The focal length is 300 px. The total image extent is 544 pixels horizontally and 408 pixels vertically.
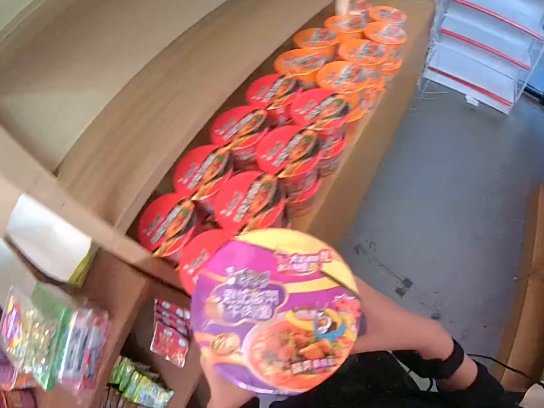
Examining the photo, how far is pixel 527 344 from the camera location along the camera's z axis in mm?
799

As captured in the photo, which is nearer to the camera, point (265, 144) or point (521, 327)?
point (265, 144)

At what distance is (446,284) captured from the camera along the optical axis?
1.272 meters

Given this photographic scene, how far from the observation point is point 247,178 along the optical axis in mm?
607

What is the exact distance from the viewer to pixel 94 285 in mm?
490

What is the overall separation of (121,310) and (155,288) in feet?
0.256

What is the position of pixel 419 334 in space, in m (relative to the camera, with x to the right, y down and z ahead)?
(0.171, 0.154, 0.302)

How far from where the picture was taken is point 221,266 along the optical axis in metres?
0.249

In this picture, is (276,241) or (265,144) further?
(265,144)

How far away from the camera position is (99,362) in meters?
0.426

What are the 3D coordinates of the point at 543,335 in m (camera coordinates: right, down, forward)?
(1.046, 0.504, 0.733)

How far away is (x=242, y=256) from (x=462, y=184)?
1.715 meters

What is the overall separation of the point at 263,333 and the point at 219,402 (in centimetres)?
17.7

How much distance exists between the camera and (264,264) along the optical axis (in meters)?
0.246

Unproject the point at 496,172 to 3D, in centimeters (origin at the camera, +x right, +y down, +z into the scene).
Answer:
(138.4, -22.9, 150.3)

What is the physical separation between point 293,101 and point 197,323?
1.887 ft

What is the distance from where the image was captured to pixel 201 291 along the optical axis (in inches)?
9.35

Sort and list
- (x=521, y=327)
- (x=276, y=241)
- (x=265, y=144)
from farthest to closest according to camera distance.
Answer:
(x=521, y=327), (x=265, y=144), (x=276, y=241)

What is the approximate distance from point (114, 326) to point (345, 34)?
95.2 centimetres

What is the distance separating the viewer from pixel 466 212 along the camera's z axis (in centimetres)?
146.4

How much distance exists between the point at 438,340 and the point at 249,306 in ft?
0.777

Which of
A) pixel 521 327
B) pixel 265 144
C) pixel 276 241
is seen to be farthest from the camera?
pixel 521 327
